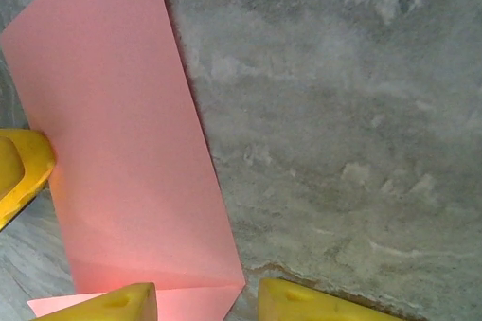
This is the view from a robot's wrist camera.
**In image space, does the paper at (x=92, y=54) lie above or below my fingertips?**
above

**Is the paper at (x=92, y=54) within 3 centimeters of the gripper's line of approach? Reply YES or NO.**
NO

